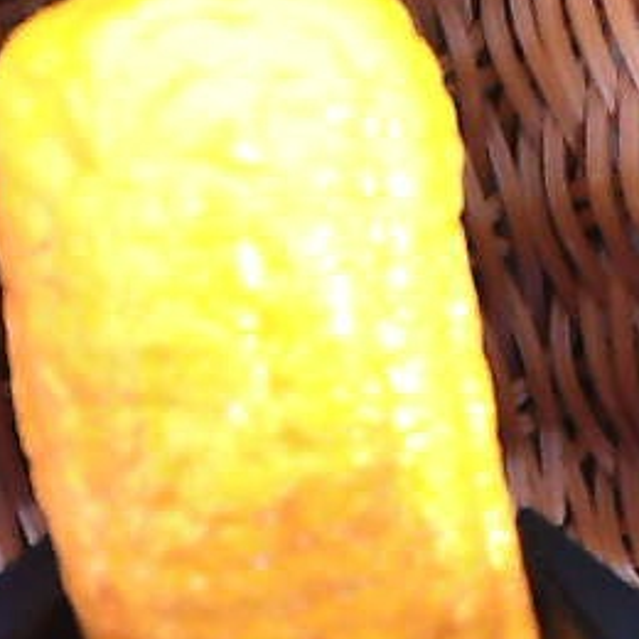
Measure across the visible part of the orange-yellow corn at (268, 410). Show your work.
Actual span ~ 4.0 cm
Opposite edges: (26, 448), (490, 376)
Apparent span = sqrt((490 - 26)**2 + (448 - 376)**2) = 470 px
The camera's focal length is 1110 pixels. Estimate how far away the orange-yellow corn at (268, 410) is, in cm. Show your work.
Distance = focal length * actual span / apparent span = 1110 * 4.0 / 470 = 9.4 cm
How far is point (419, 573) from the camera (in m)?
0.090
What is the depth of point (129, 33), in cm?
9.0
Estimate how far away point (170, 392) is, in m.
0.088
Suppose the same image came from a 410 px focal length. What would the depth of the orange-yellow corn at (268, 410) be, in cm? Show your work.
Distance = focal length * actual span / apparent span = 410 * 4.0 / 470 = 3.5 cm
